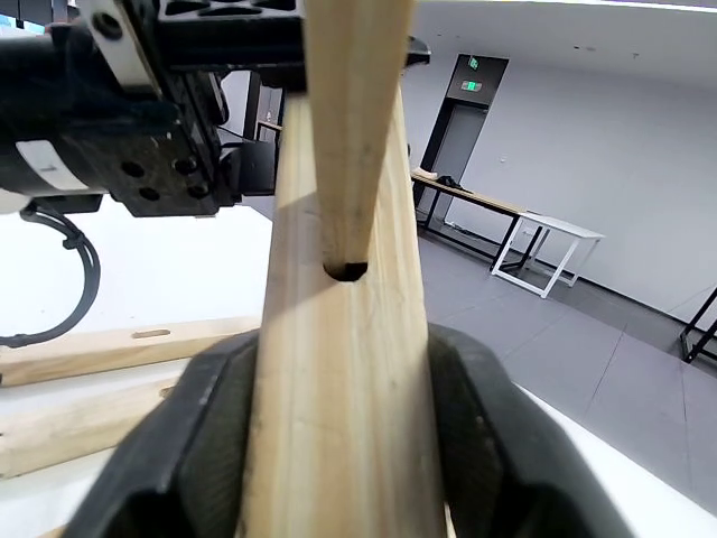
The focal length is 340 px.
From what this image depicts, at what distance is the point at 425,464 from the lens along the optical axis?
0.071m

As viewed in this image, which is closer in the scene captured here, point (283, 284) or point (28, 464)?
point (283, 284)

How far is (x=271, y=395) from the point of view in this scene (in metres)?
0.075

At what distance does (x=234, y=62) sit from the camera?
0.393 ft

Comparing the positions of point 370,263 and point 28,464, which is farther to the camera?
point 28,464

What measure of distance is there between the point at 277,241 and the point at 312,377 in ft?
0.136

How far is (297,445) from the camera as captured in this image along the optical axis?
0.070 metres

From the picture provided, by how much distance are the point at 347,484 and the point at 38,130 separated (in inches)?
6.31

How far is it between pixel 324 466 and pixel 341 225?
0.049 metres

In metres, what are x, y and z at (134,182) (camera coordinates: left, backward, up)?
(0.088, -0.136, 0.045)

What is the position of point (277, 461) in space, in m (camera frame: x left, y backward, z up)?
(0.016, -0.069, -0.034)

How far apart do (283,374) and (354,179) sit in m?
0.045

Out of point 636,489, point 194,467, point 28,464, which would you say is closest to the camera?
point 194,467

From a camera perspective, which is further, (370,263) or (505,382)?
(370,263)

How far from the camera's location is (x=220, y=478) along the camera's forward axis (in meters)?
0.061

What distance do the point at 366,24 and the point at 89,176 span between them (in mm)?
148

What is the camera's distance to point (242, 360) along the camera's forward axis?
0.245 feet

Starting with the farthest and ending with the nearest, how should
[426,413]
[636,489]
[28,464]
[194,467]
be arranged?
[636,489] > [28,464] > [426,413] > [194,467]

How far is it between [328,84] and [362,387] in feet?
0.188

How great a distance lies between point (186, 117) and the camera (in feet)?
0.410

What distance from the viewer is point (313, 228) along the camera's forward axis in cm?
9.6

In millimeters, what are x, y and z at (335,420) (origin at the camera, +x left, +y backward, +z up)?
(4, -72, -27)

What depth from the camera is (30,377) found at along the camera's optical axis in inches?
10.11
